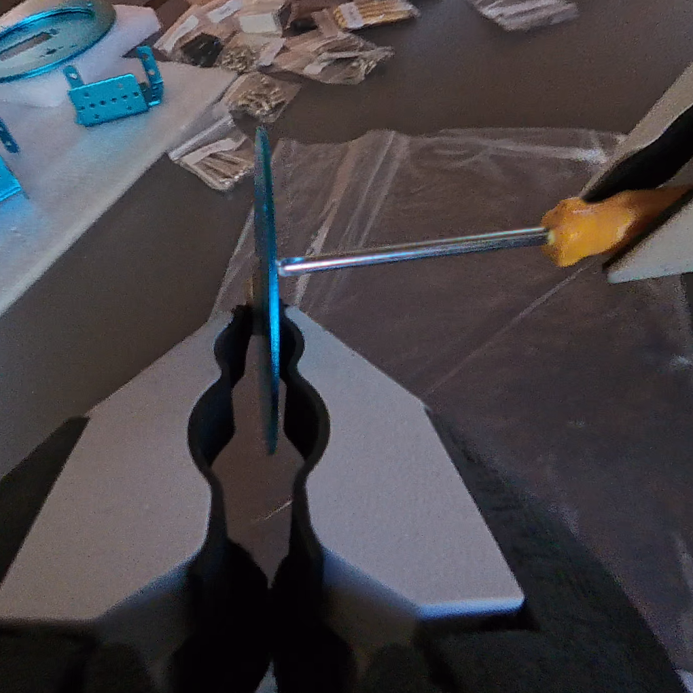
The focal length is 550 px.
Could you estimate how far point x=290, y=119 is from the camera? (Unit: millimetres)
Answer:
309 mm
Where along the depth axis is point x=33, y=240, counting from the camera? (Unit: millimetres)
Answer:
268 mm
the depth at point x=223, y=121? (Unit: millimetres)
Answer:
304 mm
